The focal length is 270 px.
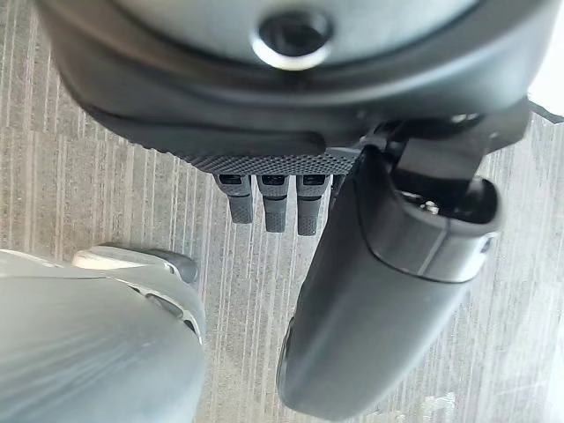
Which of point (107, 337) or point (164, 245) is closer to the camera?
point (107, 337)

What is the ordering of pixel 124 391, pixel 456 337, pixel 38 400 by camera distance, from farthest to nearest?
pixel 456 337 > pixel 124 391 > pixel 38 400

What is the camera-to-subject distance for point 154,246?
54.3cm

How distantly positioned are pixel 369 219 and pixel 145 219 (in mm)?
569

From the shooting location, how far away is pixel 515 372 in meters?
0.93

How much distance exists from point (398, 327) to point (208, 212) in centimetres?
51.4

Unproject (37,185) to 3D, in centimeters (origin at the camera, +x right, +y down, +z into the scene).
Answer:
(-46.8, -6.9, 48.7)

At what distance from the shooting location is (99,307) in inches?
5.82

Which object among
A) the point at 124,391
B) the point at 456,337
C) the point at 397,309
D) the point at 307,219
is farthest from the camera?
the point at 456,337

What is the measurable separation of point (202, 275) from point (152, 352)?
0.41 metres

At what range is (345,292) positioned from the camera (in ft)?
0.21

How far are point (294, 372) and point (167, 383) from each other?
103 millimetres

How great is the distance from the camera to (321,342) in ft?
0.23

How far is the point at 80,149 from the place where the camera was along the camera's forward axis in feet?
1.64

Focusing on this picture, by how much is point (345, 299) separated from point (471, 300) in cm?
91.0

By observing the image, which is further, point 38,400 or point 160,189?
point 160,189

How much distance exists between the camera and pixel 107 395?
0.11 m

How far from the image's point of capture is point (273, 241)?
583 mm

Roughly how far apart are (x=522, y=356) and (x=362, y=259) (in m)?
1.26

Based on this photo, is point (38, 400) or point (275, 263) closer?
point (38, 400)

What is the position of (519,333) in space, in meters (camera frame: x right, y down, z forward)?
(0.772, 0.377, 0.907)

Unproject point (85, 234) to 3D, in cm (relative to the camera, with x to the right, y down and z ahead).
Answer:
(-39.4, 2.2, 51.0)

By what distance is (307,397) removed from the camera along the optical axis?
0.08 metres
